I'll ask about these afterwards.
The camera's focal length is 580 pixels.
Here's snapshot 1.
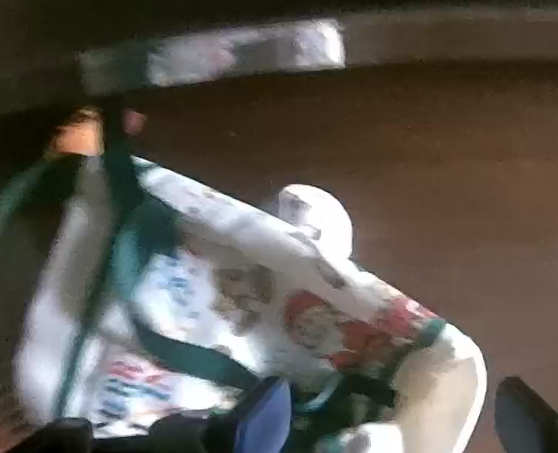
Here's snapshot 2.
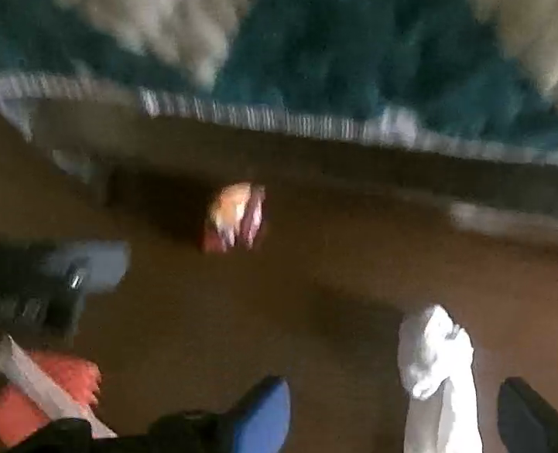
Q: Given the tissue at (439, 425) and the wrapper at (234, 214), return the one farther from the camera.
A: the wrapper
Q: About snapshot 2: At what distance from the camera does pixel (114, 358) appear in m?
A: approx. 0.416 metres
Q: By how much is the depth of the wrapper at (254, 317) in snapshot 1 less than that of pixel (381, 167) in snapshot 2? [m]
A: 0.102 metres
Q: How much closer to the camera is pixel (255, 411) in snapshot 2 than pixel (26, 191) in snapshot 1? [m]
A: 0.143 metres
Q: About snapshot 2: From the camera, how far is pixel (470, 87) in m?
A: approx. 0.163 metres
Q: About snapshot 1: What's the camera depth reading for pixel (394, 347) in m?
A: approx. 0.202 metres
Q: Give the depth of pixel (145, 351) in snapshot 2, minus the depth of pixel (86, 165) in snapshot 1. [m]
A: 0.173 metres
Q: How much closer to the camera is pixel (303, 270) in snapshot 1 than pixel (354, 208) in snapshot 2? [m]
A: 0.197 metres
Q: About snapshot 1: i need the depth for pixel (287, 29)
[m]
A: approx. 0.170 metres
